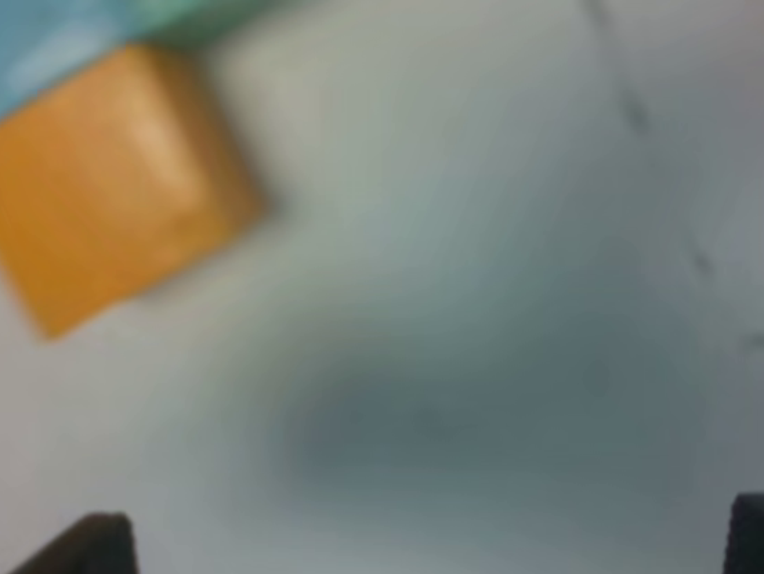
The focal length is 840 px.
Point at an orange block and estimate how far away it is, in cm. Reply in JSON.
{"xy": [116, 180], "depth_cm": 16.7}
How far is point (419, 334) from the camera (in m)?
0.203
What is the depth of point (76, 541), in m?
0.106
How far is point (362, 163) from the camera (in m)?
0.191
